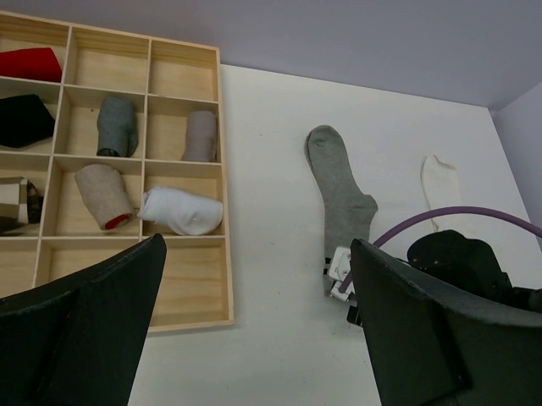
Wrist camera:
- Tell me how wide the tightly grey sock at pixel 117,123 is. Tell me briefly.
- I'd estimate 5.2 cm.
